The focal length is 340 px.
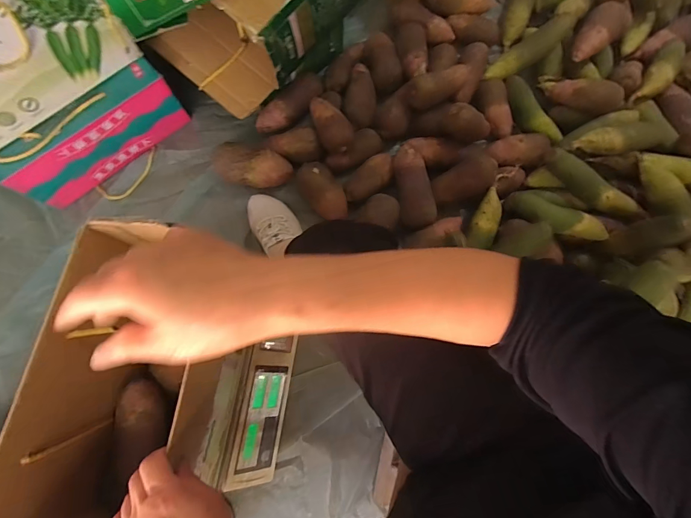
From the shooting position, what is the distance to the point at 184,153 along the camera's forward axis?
2.550 feet

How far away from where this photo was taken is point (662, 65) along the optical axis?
74.9 centimetres

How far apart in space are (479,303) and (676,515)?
4.78 inches

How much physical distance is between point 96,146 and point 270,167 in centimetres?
33.4

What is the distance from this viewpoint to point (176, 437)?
1.073ft

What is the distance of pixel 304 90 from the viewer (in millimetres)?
762

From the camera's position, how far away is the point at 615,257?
70.8 cm

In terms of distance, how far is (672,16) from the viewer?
0.834 m

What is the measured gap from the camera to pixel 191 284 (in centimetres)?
18.5

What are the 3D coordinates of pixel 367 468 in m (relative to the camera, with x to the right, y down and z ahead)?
(0.042, 0.401, 0.661)

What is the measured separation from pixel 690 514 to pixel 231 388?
54.2cm

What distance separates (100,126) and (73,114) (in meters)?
0.047

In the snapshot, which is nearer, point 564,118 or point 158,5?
point 158,5

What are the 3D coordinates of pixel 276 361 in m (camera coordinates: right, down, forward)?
(-0.130, 0.195, 0.657)

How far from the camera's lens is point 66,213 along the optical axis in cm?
74.3

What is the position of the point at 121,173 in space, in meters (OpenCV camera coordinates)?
(-0.491, -0.188, 0.758)

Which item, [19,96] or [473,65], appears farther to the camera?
[473,65]

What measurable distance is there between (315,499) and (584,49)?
1097 millimetres

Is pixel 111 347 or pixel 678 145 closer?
pixel 111 347

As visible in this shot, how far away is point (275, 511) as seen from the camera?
2.144 ft

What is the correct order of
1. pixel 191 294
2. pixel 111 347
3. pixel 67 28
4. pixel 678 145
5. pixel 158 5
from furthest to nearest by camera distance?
pixel 678 145 → pixel 67 28 → pixel 158 5 → pixel 111 347 → pixel 191 294

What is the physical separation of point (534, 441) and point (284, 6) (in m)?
0.663

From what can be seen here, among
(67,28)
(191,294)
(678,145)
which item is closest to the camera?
(191,294)
